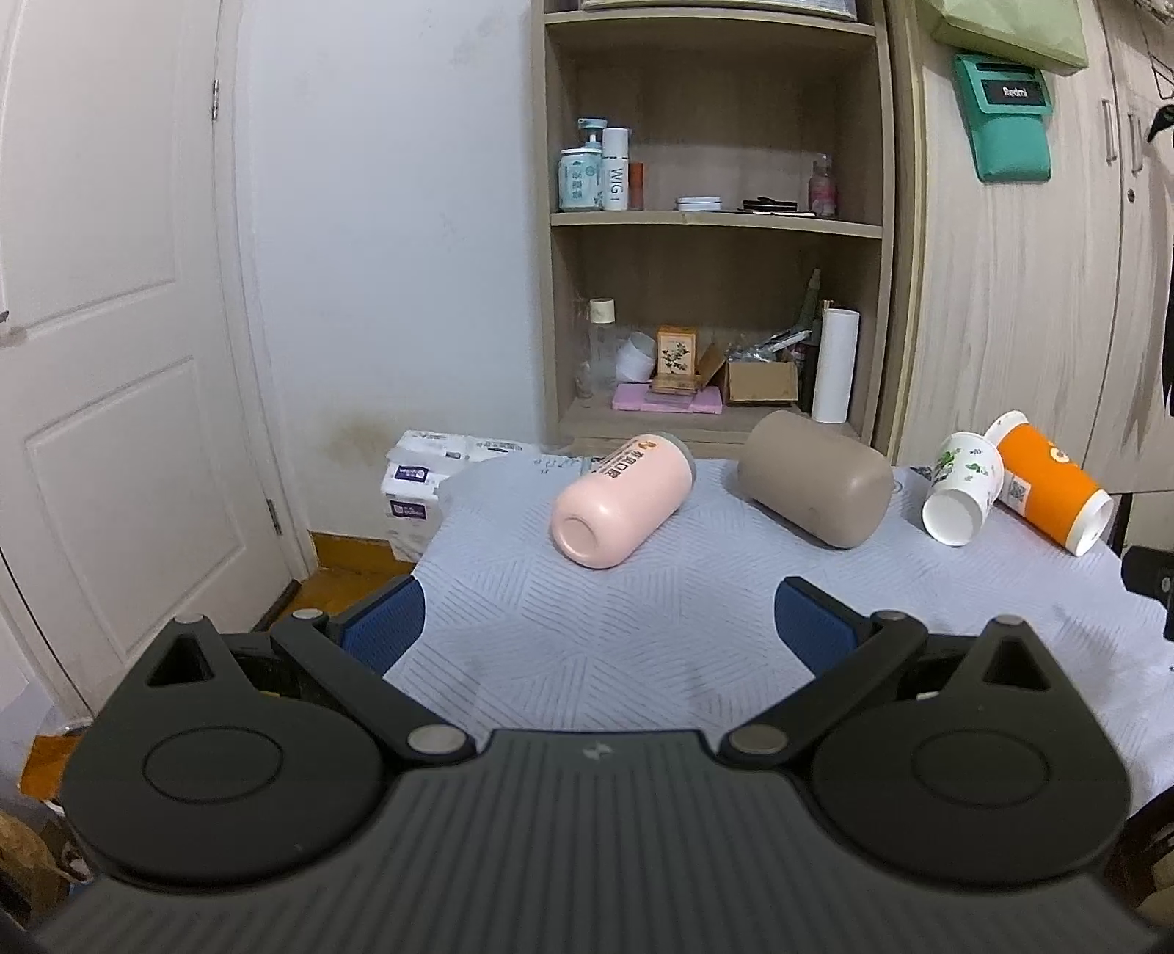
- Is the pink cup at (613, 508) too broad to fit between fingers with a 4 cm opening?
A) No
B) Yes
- B
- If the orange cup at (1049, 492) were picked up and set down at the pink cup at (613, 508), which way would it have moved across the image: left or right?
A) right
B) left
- B
